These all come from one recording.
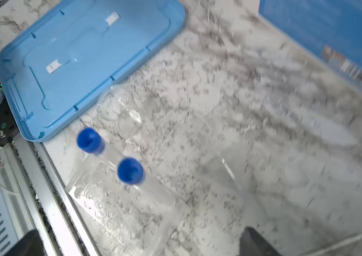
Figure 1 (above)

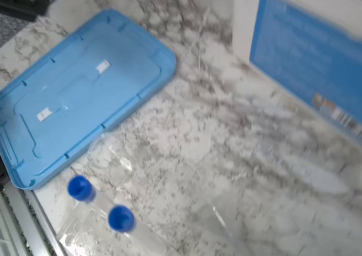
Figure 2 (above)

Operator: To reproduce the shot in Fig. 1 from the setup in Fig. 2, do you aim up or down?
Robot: Down.
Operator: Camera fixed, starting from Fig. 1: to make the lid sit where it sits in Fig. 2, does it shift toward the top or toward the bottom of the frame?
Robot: Toward the bottom.
